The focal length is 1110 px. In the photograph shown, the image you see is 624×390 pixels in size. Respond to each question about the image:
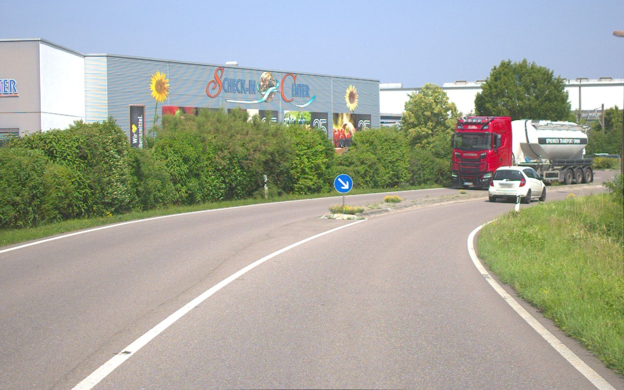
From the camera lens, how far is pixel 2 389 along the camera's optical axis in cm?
763

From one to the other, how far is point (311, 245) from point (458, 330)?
12.1 metres

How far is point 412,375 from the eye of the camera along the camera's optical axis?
28.2ft

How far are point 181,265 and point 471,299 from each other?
18.0 feet

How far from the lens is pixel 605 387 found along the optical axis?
8224 mm

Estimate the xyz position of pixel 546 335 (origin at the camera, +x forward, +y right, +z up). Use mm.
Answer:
(10901, 2315, -1403)

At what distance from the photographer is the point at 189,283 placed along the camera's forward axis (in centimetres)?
1492

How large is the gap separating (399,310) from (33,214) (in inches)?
572

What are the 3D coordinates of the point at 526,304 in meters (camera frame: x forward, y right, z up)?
(13.63, 2.66, -1.38)

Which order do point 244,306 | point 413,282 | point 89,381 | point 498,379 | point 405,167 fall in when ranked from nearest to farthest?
1. point 89,381
2. point 498,379
3. point 244,306
4. point 413,282
5. point 405,167

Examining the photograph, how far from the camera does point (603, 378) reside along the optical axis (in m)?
8.60

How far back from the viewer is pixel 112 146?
30815mm

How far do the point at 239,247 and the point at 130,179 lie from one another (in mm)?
10685

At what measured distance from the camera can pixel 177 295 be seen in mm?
13597

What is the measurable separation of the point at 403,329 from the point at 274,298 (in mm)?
2789

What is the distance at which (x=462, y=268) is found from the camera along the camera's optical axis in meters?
18.8

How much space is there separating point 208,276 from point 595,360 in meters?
7.66

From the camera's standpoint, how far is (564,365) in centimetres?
922

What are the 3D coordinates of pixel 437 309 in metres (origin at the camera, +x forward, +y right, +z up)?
(12.93, 1.49, -1.37)

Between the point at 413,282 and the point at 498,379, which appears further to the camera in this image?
the point at 413,282

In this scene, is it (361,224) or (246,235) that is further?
(361,224)

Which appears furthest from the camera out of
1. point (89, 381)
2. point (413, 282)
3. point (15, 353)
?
point (413, 282)

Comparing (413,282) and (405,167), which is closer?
(413,282)
